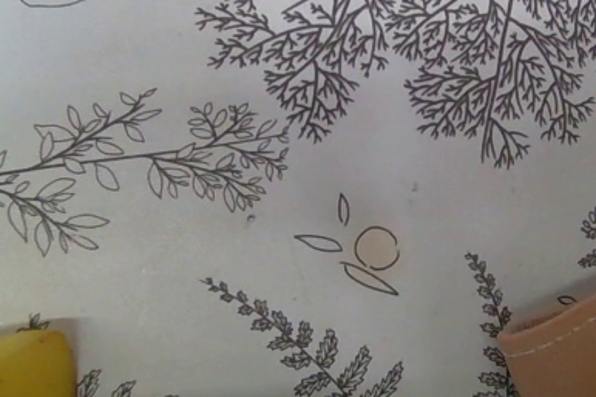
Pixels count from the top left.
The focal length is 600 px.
1. How far from the camera would you say the wallet is (inches)? Round it.
4 in.
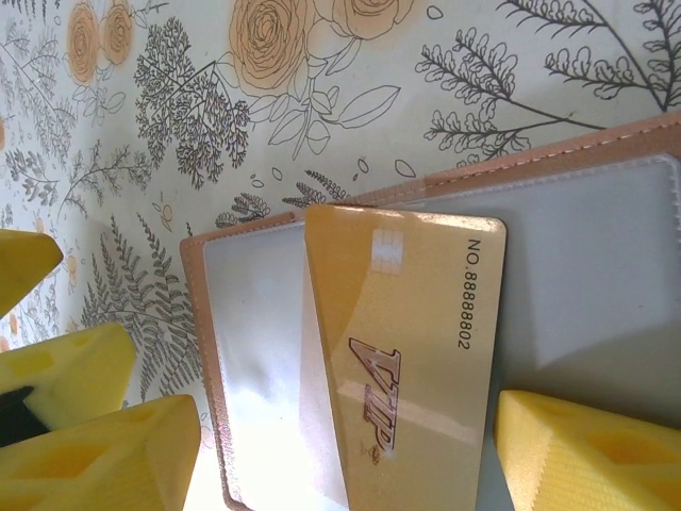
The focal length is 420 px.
2. How far from the camera would you say the tan credit card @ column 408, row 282 is (inches)? Round it.
4 in.
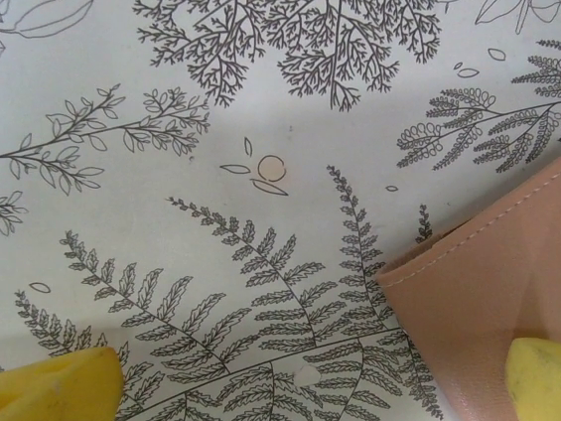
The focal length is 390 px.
3. How far from the camera would you say the salmon-brown leather wallet is (inches)? Round it.
4 in.
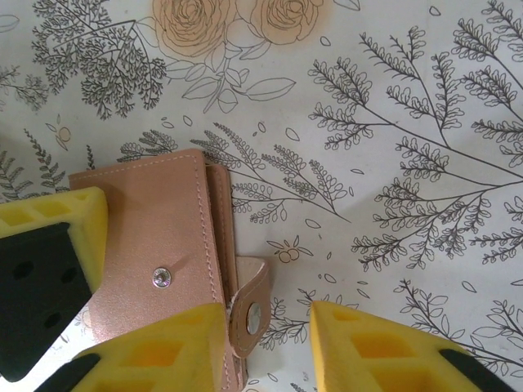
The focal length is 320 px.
4. How far from the camera would you say the wallet is (inches)? Round it.
5 in.
